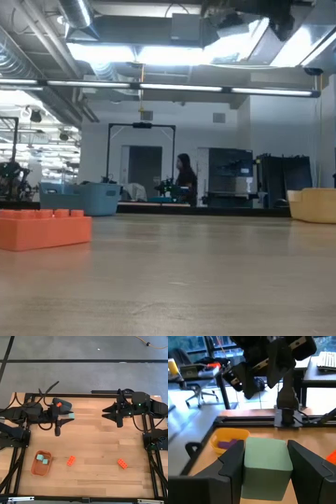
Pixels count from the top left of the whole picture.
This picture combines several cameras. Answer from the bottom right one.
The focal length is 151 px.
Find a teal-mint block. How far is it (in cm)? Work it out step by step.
Position in the image: (265, 465)
Endpoints: (244, 467), (291, 471)
Size in pixels = √((291 − 244)² + (471 − 467)²) = 47 px
True size ≈ 2.8 cm
Depth = focal length × true size ÷ size in pixels = 151 × 2.8 ÷ 47 = 9.0 cm
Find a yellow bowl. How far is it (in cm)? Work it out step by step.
Position in the image: (224, 433)
Endpoints: (211, 446), (241, 429)
Size in pixels = √((241 − 211)² + (446 − 429)²) = 34 px
True size ≈ 14.0 cm
Depth = focal length × true size ÷ size in pixels = 151 × 14.0 ÷ 34 = 62.2 cm
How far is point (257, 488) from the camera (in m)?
0.091
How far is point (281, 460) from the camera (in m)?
0.091
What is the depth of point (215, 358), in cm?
232.6
